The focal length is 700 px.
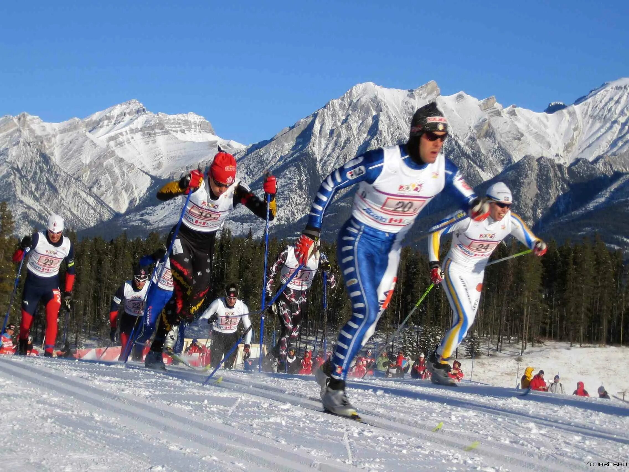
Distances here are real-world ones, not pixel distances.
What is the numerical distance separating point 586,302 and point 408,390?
69846mm

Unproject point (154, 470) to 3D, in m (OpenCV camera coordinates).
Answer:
(-0.73, 1.08, 3.21)

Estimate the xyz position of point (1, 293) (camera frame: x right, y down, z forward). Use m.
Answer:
(-18.26, 3.37, 40.75)

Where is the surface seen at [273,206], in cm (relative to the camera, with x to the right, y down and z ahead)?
(-52, -38, 894)

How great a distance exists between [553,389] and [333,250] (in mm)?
59345

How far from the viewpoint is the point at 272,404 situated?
564cm

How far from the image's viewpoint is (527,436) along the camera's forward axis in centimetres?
522

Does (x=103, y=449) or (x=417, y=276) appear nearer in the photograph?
(x=103, y=449)

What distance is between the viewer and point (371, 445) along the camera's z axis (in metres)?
4.35

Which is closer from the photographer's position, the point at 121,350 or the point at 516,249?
the point at 121,350

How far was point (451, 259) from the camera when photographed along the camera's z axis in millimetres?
10016

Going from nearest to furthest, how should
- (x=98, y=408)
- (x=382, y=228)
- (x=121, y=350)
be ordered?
(x=98, y=408)
(x=382, y=228)
(x=121, y=350)

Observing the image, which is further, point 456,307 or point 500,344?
point 500,344

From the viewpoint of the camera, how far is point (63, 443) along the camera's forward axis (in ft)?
11.7

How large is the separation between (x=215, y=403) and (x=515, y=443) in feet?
7.24

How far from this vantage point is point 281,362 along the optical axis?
16.6 m

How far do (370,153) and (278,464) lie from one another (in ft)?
10.5

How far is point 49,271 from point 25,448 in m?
9.24

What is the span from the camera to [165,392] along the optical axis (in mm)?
5672

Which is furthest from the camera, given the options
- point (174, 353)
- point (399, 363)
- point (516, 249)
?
point (516, 249)

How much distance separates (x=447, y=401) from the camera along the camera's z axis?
7633 mm

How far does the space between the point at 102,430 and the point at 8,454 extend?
0.72m

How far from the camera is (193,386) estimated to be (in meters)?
6.45
